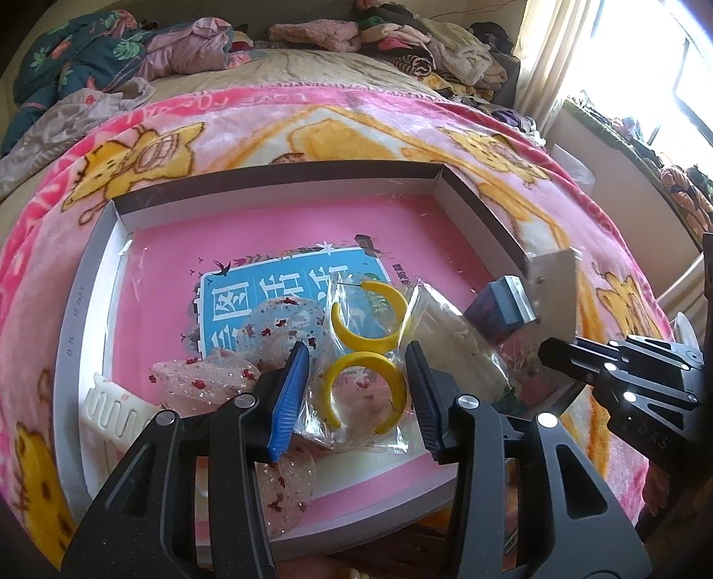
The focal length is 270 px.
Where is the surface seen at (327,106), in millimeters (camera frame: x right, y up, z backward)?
(-48, 305, -398)

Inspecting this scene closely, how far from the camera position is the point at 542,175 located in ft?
1.31

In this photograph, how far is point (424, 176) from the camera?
0.801ft

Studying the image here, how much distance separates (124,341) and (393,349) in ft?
0.53

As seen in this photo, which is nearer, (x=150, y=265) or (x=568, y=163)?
(x=150, y=265)

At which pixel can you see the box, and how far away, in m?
[276,176], 0.198 m

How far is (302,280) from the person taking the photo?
0.560 feet

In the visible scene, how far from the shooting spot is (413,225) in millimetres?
229

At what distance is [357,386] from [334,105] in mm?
460

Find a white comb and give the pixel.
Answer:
(116, 410)

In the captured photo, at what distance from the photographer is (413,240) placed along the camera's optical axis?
0.22m

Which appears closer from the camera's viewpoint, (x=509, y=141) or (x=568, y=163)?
(x=509, y=141)

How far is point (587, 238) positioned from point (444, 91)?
134.8 centimetres

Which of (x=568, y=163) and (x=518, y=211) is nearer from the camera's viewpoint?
(x=518, y=211)

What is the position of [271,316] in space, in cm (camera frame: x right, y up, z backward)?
(-3.9, -1.5, -12.3)

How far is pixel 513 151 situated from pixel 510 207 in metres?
0.28

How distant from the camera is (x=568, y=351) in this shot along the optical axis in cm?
12.0

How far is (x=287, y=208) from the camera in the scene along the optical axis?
0.696 ft

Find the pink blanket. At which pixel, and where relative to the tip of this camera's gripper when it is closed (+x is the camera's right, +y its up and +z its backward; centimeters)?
(312,120), offset (-6.2, 26.8, -20.9)

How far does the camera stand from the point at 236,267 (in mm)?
171
